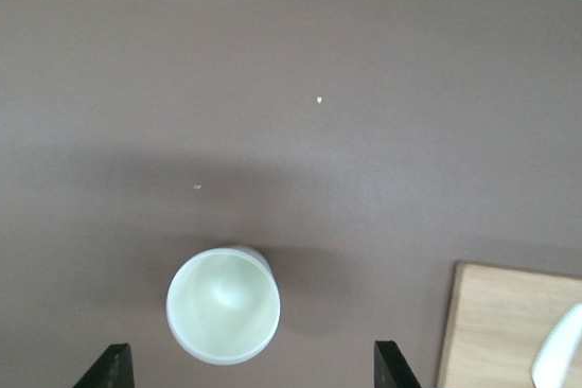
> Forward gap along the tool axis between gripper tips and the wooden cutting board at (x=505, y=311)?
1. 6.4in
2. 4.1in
1
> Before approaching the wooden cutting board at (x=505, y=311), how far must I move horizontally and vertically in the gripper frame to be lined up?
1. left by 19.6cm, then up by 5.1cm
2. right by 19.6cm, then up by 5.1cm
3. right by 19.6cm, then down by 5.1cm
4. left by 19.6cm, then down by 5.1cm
3
